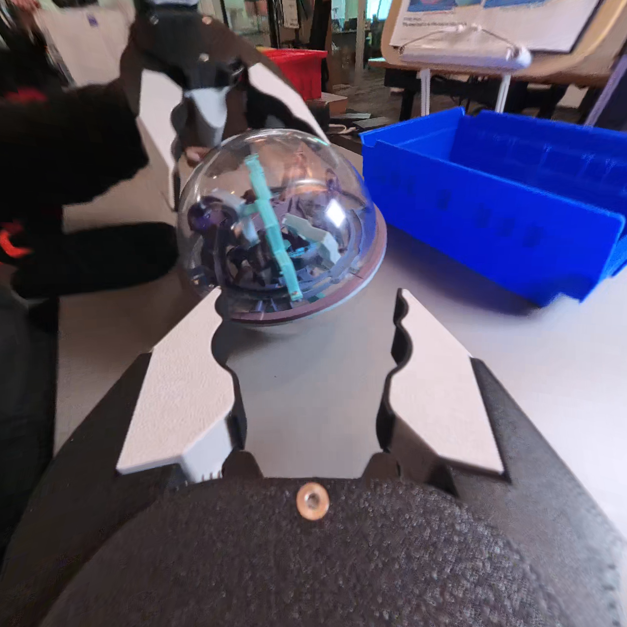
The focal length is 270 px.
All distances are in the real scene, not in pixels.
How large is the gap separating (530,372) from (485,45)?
463mm

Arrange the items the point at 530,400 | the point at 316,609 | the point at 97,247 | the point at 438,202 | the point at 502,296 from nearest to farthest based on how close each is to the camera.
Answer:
1. the point at 316,609
2. the point at 530,400
3. the point at 502,296
4. the point at 438,202
5. the point at 97,247

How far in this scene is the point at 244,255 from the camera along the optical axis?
0.16 meters

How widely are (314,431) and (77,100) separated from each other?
1.292ft

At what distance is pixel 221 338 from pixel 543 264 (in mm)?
288

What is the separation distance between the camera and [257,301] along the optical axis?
0.530ft

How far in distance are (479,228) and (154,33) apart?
31.7cm

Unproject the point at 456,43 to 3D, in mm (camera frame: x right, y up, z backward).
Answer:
(217, 410, -408)

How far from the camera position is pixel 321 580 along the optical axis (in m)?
0.04

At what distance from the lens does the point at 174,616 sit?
38mm

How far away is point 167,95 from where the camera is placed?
0.616ft

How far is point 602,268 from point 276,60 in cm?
85.0

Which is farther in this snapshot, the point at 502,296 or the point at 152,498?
the point at 502,296

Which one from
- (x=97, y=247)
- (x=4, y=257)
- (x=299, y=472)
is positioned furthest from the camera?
(x=4, y=257)

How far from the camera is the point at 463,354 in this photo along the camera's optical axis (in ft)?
0.29

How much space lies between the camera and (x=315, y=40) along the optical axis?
284.1cm

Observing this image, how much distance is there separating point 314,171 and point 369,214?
0.150 ft

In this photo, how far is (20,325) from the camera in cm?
24.7

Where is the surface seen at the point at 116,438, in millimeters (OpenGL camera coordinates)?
(-46, -29, -64)

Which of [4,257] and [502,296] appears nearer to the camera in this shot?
[502,296]

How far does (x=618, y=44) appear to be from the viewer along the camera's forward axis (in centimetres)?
141.4

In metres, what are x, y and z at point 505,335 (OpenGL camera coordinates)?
(0.175, -0.020, -0.248)

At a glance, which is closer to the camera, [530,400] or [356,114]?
[530,400]
